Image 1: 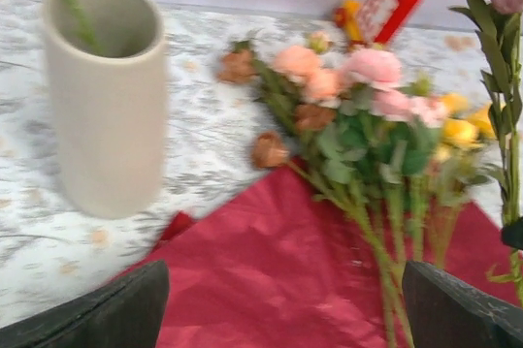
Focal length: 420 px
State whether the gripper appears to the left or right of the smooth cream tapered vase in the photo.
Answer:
right
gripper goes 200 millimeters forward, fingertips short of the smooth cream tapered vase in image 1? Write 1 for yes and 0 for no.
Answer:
0
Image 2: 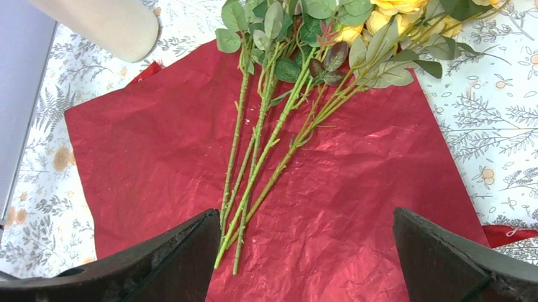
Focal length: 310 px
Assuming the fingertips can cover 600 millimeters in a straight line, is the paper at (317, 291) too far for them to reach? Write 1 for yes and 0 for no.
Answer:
0
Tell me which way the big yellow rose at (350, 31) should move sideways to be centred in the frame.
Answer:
left
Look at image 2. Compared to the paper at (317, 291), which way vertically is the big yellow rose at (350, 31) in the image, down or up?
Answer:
up
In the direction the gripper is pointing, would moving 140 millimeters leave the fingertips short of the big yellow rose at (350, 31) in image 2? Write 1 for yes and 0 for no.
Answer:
1
